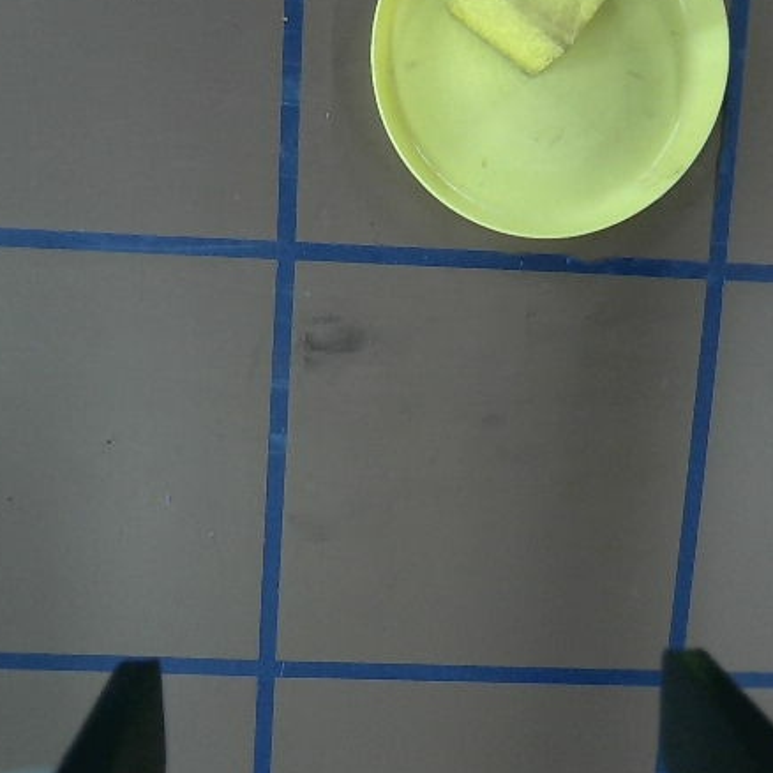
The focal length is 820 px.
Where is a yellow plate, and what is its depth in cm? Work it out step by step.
Location: (562, 152)
Edges: (375, 91), (722, 91)
Apparent size = 722 - 375 = 347 px
True size ≈ 18.1 cm
Depth = focal length * true size / apparent size = 820 * 18.1 / 347 = 42.8 cm
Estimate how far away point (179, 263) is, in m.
0.44
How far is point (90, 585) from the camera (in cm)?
45.8
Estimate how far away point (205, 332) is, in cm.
44.3
